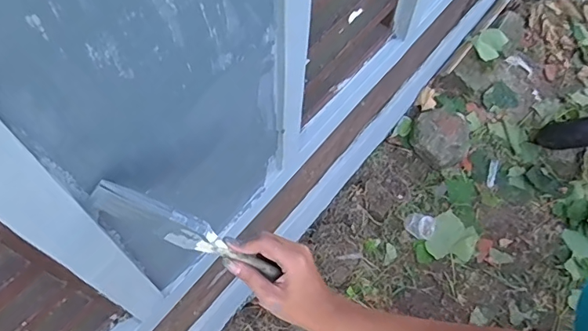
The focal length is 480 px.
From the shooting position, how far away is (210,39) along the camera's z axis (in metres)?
0.471

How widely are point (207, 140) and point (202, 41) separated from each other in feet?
0.544

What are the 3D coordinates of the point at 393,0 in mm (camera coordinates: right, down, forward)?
(201, -332, 957)

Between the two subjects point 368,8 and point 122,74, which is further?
point 368,8

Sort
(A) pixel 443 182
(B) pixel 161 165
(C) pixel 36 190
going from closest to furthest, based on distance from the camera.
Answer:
(C) pixel 36 190, (B) pixel 161 165, (A) pixel 443 182

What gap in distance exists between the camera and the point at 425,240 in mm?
1540

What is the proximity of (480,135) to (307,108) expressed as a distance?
1.013 meters

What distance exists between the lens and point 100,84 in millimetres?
388

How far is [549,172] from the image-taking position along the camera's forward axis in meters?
1.668

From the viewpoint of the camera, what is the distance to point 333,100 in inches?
38.96

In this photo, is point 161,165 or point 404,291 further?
point 404,291

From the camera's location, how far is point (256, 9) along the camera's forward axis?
0.513 m

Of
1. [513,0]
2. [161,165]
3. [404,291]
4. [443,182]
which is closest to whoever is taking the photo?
[161,165]

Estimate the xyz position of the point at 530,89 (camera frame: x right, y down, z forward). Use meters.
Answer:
(0.901, -0.288, 1.813)

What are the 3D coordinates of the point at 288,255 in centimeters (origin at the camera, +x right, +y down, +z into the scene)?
(-0.6, 9.2, 48.9)

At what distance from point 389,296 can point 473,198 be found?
462mm

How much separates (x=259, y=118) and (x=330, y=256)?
83.2 centimetres

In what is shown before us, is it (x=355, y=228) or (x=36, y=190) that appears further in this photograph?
(x=355, y=228)

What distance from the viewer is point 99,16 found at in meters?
0.345

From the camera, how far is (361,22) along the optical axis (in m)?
0.888

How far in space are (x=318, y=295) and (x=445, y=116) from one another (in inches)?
51.14

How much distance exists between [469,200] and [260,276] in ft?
4.202

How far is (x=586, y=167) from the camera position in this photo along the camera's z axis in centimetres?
169.3
